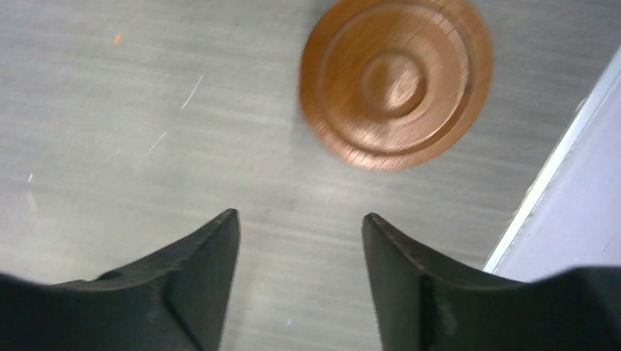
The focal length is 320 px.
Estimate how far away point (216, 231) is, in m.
0.112
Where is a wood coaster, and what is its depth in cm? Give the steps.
Pixel: (395, 69)
Opposite edges: (299, 84), (489, 84)
Apparent size = 489 - 299 = 190 px
True size ≈ 10.8 cm
Depth = focal length · true size / apparent size = 320 · 10.8 / 190 = 18.2 cm
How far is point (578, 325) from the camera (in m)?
0.035
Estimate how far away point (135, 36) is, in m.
0.191
